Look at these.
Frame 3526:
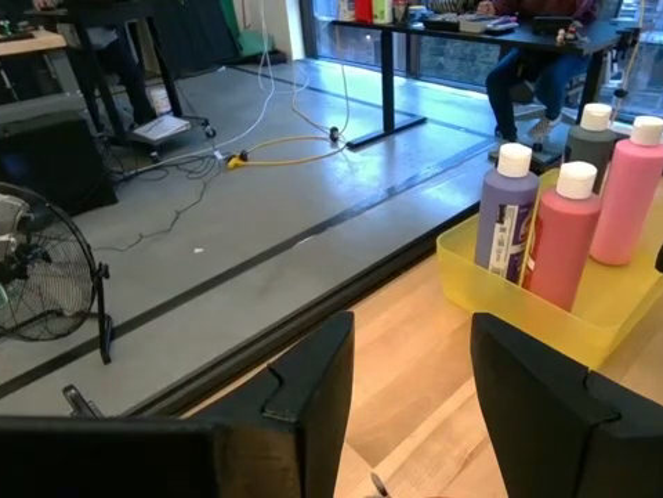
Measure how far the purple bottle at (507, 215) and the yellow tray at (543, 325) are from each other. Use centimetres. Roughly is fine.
Approx. 10 cm

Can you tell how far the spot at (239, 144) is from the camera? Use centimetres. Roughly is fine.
Approx. 320 cm

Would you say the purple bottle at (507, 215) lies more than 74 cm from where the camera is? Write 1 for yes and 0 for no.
0

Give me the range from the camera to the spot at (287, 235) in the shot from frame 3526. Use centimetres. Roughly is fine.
Approx. 218 cm

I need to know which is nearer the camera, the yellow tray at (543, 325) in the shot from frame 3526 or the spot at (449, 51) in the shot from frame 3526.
The yellow tray at (543, 325) in the shot from frame 3526

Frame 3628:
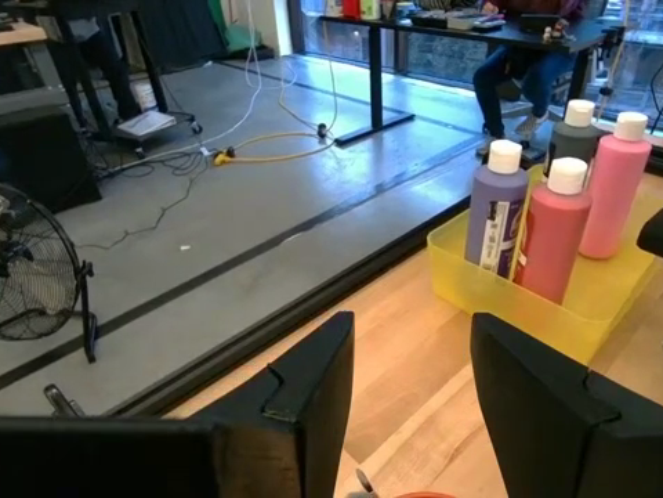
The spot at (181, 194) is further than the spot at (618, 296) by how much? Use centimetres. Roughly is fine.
Approx. 212 cm

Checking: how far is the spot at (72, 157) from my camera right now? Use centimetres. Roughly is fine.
Approx. 240 cm

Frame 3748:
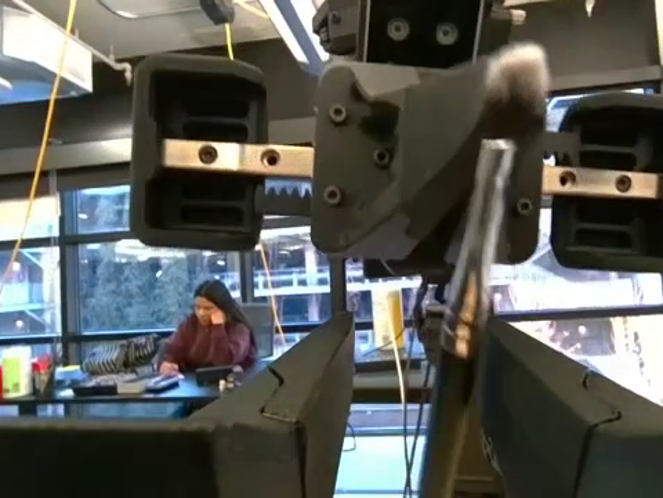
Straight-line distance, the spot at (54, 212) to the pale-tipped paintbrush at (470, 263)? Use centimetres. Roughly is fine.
Approx. 442 cm

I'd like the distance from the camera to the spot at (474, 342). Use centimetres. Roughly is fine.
Approx. 9 cm

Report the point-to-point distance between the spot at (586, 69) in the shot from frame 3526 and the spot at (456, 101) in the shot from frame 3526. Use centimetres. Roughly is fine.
Approx. 152 cm

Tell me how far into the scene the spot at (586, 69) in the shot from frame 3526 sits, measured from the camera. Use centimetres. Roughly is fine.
Approx. 219 cm

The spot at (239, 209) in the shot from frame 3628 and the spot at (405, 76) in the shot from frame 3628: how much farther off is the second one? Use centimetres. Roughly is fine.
Approx. 183 cm

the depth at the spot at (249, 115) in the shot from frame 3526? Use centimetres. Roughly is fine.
Approx. 373 cm

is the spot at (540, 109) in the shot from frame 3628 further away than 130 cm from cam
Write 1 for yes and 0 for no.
1

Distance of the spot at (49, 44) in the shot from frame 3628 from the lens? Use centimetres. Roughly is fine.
Approx. 245 cm

